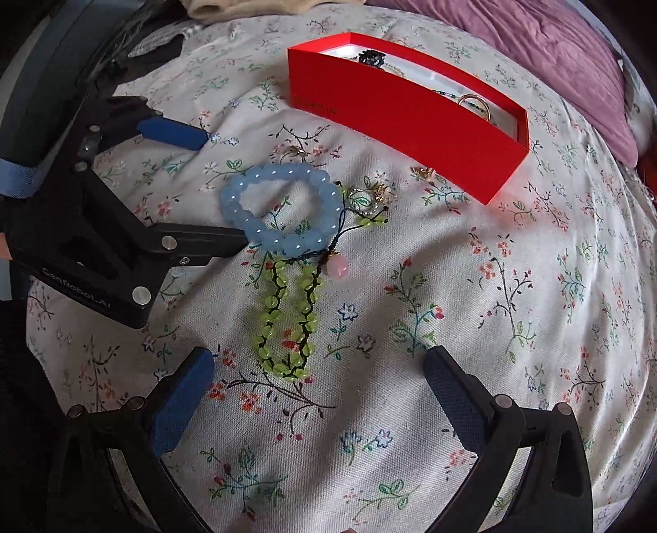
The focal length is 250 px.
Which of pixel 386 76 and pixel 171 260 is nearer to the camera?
pixel 171 260

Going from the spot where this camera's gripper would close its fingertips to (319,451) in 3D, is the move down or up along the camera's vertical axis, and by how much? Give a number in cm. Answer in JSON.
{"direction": "down", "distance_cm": 3.8}

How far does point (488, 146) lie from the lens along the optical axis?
0.113 meters

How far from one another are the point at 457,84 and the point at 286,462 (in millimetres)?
288

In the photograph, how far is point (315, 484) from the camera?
8.2 centimetres

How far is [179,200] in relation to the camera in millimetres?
139

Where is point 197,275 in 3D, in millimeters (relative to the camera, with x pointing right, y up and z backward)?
(-65, 1, -121)

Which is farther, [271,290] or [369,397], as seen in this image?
[271,290]

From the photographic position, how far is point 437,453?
0.086m

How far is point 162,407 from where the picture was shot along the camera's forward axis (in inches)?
2.42

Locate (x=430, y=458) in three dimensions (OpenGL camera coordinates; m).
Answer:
(0.050, -0.083, -0.085)

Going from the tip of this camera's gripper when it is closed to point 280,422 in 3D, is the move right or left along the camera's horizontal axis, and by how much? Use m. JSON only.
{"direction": "left", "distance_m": 0.019}

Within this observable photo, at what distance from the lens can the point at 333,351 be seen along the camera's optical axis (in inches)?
4.42

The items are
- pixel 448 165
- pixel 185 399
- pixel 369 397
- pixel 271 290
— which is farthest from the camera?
pixel 448 165

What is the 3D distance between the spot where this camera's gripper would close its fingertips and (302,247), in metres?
0.053

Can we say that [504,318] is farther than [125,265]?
Yes

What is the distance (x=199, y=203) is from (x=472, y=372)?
18.0 cm

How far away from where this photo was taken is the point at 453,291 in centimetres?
11.9

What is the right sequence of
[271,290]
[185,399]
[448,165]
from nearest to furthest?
1. [185,399]
2. [271,290]
3. [448,165]

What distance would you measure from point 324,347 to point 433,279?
0.065 meters

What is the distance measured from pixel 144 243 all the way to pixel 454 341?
145 millimetres

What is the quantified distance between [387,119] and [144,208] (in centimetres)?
17.4

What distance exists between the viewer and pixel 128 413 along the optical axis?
0.178ft

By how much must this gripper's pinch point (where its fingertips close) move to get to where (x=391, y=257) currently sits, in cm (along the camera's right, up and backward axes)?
(3.6, 4.7, -0.1)

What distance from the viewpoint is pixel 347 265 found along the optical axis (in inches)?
5.08

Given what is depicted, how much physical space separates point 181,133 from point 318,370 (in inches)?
7.29

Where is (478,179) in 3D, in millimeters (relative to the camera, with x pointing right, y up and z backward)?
(105, 65, -136)
